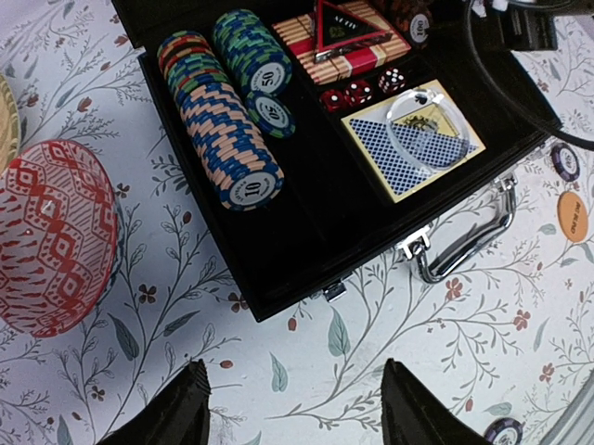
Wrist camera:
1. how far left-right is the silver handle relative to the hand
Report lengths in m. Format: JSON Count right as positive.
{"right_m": 0.095}
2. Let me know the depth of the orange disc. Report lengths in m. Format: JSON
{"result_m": 0.217}
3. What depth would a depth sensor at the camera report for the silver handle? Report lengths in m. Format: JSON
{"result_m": 0.201}
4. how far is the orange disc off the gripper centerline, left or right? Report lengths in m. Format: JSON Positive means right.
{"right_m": 0.253}
